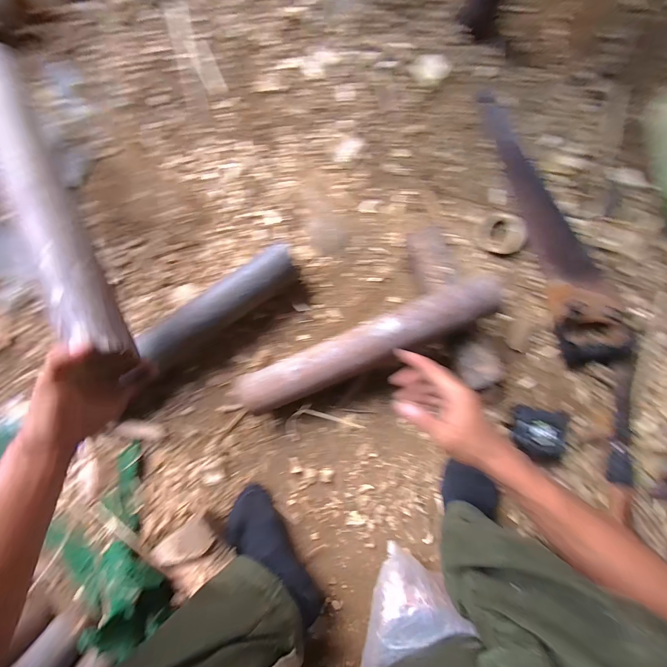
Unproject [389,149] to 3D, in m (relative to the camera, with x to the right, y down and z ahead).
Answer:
(0.100, -0.320, 0.584)

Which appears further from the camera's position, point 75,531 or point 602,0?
point 602,0

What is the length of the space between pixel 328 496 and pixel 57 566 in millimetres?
485

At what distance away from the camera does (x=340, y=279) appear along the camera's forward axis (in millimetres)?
573

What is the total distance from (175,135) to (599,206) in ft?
2.394

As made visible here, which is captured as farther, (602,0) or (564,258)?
(602,0)

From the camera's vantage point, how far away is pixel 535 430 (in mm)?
519

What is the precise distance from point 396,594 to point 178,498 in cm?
39.5

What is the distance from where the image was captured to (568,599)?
0.218 metres

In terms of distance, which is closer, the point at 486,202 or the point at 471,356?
the point at 471,356

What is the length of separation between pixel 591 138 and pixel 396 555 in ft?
2.551

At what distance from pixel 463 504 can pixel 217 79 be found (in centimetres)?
80.8

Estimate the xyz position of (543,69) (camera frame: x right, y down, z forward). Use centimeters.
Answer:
(37.6, -46.6, 58.8)

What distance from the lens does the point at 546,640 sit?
7.62 inches

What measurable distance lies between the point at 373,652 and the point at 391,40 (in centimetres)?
98.4

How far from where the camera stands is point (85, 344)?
1.130ft

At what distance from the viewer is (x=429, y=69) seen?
564 mm

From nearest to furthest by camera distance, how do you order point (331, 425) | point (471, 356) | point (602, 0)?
point (471, 356) < point (331, 425) < point (602, 0)

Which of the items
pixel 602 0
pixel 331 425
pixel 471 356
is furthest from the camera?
pixel 602 0

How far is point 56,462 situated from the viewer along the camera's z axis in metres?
0.336

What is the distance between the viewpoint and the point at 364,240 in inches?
22.44

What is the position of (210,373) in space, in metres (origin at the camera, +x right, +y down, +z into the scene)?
(-0.215, 0.074, 0.578)

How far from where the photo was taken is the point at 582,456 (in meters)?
0.554
